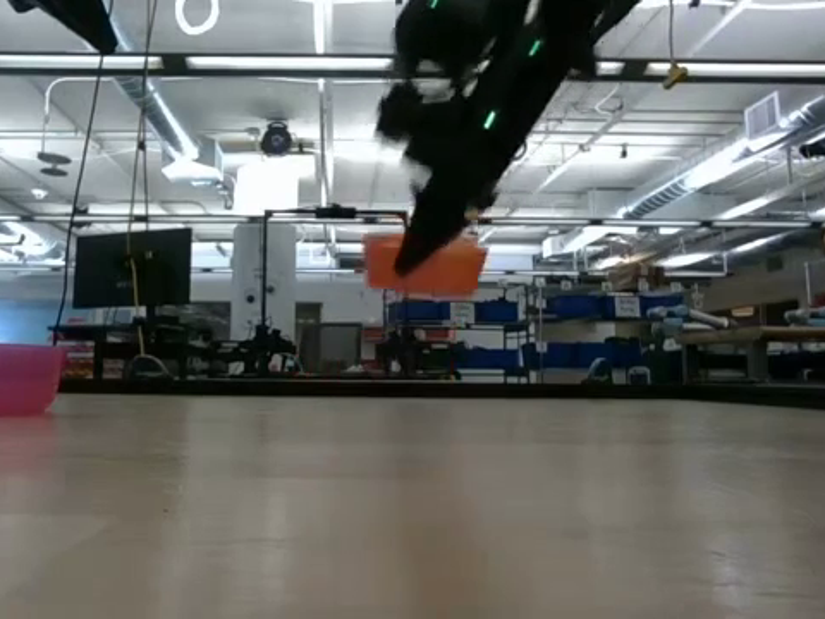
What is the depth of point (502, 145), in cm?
42.7
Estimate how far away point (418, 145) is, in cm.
37.3
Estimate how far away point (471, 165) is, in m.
0.37
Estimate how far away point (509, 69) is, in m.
0.42
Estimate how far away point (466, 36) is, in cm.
42.2
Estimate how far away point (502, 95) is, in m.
0.42
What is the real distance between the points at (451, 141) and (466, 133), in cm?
1.3
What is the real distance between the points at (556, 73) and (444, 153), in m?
0.13
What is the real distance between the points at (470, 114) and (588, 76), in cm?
9.1
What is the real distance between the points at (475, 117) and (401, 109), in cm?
5.7
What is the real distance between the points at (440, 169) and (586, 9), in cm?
16.8
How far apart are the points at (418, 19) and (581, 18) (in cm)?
11.8
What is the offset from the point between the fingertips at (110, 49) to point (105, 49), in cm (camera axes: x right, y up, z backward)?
-0.6, 0.2, -0.5
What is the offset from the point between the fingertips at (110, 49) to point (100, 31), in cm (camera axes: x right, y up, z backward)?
-0.1, 0.6, 1.8
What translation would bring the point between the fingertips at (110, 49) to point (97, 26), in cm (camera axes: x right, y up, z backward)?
-0.3, 0.8, 2.1
